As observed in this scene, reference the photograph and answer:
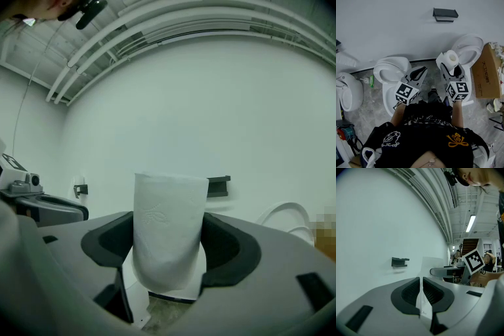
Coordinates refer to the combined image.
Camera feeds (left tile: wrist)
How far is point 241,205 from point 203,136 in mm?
440

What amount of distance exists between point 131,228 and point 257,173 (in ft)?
2.056

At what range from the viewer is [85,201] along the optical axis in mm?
831

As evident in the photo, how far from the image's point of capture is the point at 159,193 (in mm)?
62

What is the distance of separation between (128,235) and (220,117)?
2.144 feet

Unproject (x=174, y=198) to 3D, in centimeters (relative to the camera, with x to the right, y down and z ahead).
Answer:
(0.4, 2.0, 6.4)

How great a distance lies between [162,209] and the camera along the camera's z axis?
62 mm

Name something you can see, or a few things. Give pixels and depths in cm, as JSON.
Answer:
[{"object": "small bracket", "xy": [218, 185], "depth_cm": 48.9}, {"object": "roll", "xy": [169, 225], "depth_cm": 6.4}]

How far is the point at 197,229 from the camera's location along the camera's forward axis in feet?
0.236

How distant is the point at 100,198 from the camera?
75.0 cm

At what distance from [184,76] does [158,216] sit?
2.970 ft

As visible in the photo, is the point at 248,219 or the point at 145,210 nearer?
the point at 145,210

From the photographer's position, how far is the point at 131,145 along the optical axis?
0.675 meters

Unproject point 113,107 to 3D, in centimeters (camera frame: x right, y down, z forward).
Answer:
(-52.0, -57.6, 78.3)

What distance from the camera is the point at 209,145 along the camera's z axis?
518mm

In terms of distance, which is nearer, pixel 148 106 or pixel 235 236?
pixel 235 236

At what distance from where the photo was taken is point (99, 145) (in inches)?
31.43

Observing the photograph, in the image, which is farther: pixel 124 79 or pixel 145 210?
pixel 124 79
